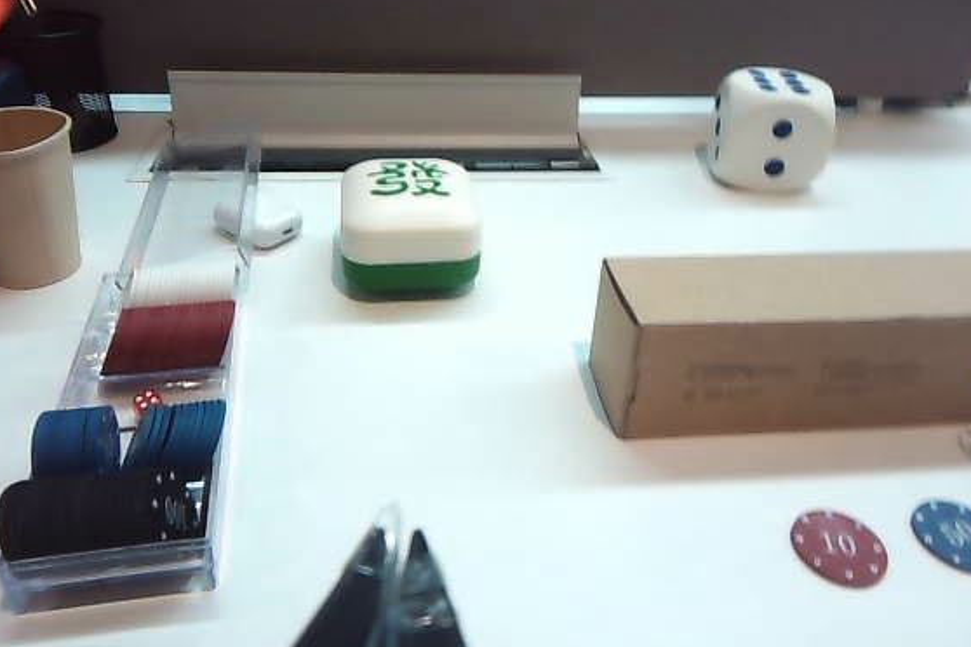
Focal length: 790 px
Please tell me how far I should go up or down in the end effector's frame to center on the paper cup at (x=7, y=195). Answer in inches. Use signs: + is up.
-4.5
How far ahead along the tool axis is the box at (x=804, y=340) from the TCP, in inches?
9.6
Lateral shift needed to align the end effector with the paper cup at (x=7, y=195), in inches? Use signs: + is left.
+10.1
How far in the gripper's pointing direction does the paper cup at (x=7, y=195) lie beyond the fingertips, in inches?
13.3
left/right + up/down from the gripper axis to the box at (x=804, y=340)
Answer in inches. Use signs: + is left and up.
(-6.5, -5.6)
